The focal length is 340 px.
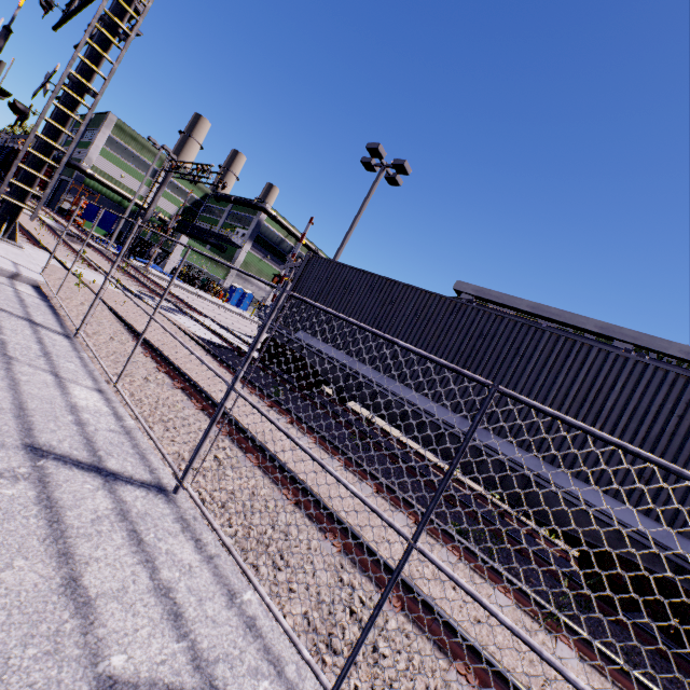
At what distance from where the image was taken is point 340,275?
10430mm

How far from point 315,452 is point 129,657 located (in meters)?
4.18

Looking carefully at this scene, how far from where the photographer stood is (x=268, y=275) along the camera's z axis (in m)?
53.5

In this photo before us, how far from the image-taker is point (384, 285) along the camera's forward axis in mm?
9430

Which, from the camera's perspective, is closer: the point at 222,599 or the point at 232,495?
the point at 222,599

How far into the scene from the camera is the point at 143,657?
1.86 m

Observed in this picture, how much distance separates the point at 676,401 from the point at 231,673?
7138mm

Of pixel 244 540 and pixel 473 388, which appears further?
pixel 473 388

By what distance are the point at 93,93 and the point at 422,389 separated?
40.5ft

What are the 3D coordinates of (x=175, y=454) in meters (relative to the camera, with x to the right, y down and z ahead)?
(-1.87, 1.20, 3.80)

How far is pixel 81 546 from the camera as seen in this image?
2287 mm

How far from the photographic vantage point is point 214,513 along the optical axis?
3184 millimetres

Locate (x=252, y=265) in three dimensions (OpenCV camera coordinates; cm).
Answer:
(-1358, -1168, 5084)

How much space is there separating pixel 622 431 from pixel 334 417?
5933 millimetres

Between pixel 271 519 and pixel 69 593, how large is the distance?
1.70 metres

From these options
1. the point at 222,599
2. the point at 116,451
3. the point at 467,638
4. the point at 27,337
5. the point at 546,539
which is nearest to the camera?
the point at 222,599

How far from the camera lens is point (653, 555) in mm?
5191

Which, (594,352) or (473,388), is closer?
(594,352)

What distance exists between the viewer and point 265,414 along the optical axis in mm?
2926

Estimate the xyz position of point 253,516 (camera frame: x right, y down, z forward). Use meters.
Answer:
(-0.89, 1.67, 3.35)

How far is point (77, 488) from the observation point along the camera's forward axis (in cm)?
273

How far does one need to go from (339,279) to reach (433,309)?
10.7ft

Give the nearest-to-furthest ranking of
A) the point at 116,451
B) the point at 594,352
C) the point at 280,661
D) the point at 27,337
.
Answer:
the point at 280,661, the point at 116,451, the point at 27,337, the point at 594,352
